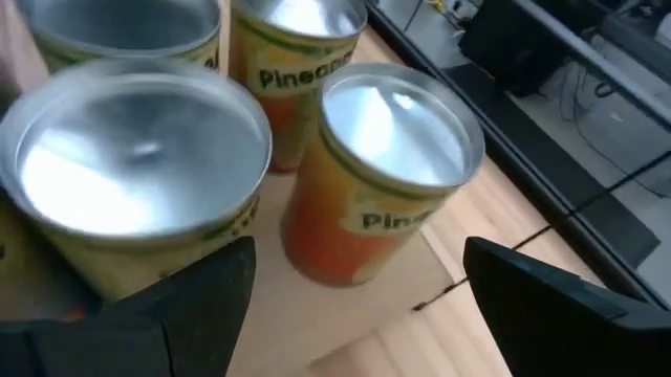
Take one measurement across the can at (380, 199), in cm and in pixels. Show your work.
Real span ≈ 10.8 cm
Opposite edges: (357, 284), (416, 71)
Span in pixels = √((416 - 357)² + (284 - 71)²) = 221 px
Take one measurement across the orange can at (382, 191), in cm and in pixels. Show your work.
Real span ≈ 10.9 cm
Opposite edges: (357, 284), (416, 71)
Span in pixels = √((416 - 357)² + (284 - 71)²) = 221 px
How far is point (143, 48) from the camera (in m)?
0.12
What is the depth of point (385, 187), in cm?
11.6
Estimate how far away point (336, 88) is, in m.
0.13
